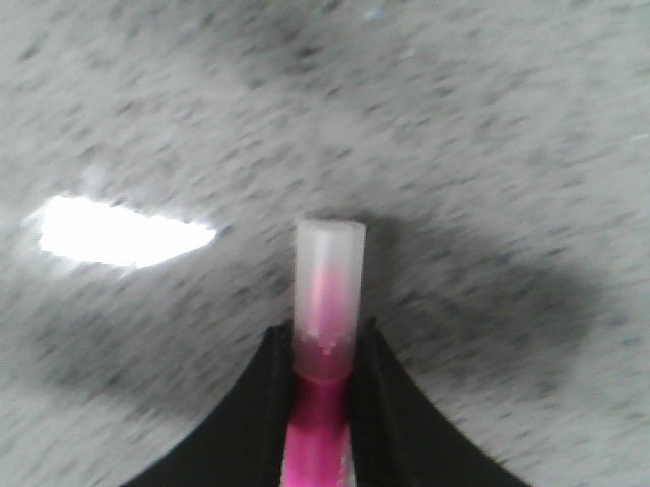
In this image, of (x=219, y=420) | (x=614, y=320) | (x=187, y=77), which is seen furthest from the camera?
(x=614, y=320)

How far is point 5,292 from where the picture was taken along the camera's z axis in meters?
0.114

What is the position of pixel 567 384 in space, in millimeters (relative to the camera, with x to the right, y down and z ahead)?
(65, 43, 136)

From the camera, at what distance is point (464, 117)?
4.68 inches

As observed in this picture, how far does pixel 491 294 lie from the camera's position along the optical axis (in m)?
0.128

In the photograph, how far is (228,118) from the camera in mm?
113

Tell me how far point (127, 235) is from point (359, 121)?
59 mm

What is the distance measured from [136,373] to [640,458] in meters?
0.140

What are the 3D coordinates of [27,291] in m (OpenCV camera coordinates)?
(-0.067, 0.015, 0.114)

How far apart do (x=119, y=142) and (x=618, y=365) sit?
13.9 centimetres

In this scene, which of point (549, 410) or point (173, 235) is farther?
point (549, 410)

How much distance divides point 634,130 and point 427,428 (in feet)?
0.311

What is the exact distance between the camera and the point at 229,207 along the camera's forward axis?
0.382 feet

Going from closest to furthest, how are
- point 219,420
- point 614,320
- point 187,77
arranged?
point 219,420
point 187,77
point 614,320

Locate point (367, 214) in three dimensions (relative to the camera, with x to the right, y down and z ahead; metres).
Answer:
(0.010, -0.002, 0.121)

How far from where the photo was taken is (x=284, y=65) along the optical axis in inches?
4.41

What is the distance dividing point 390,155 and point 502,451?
0.086 metres

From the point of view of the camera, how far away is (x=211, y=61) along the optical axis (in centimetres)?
11.0

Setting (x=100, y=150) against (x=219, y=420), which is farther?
(x=100, y=150)

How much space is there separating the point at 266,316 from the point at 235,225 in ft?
0.078

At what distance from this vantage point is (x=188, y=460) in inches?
2.58

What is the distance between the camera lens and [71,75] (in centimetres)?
10.7

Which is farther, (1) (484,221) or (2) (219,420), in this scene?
(1) (484,221)
